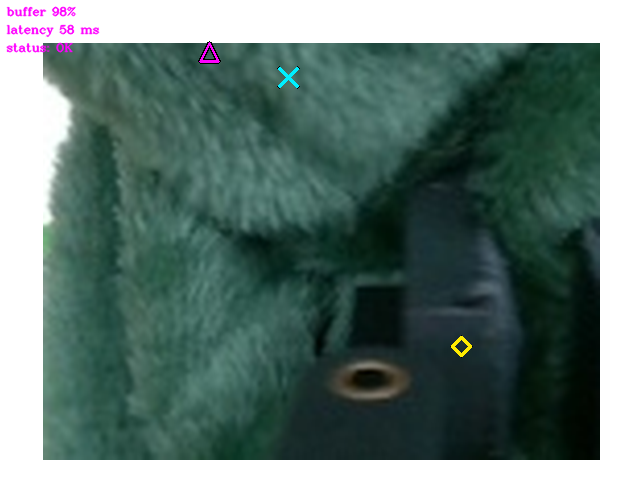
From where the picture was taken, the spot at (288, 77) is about 8 centimetres away.
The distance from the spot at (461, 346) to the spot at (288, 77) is 3 centimetres.
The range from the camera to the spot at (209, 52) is 8 centimetres.
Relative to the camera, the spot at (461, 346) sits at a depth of 8 centimetres.
